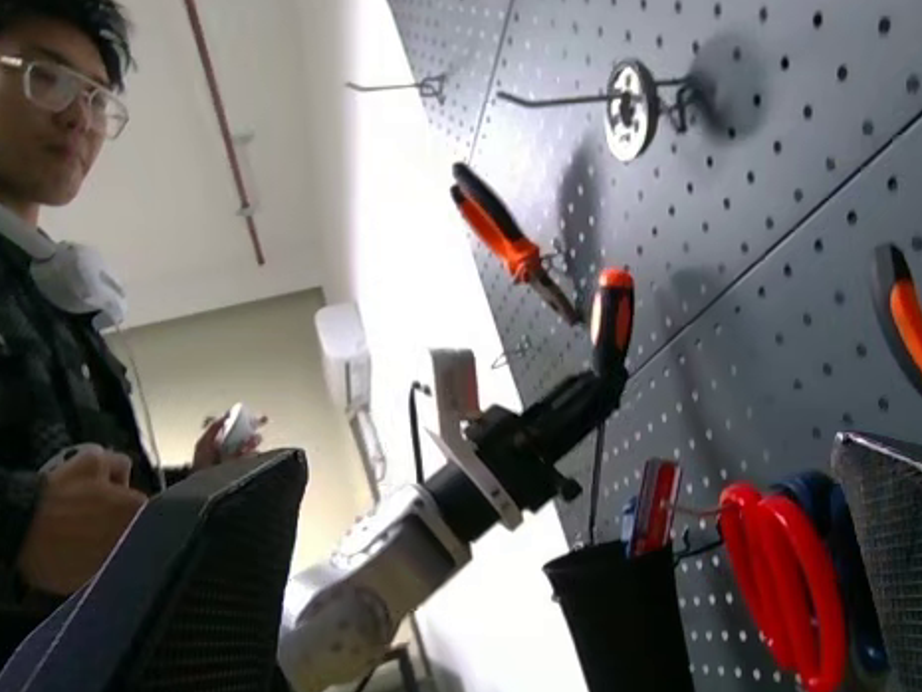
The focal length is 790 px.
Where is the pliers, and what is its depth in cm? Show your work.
Position in the image: (478, 203)
Opposite edges: (452, 172), (574, 324)
Size in pixels = √((574 - 452)² + (324 - 172)²) = 195 px
Actual size ≈ 15.7 cm
Depth = focal length · actual size / size in pixels = 790 · 15.7 / 195 = 63.6 cm
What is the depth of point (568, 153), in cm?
53.3
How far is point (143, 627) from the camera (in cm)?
6.1
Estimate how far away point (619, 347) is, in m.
0.42
